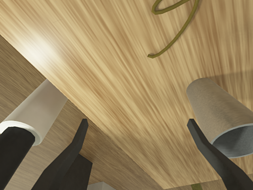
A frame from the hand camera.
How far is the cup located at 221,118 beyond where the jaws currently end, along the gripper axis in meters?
0.020
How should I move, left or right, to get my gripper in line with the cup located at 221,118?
right
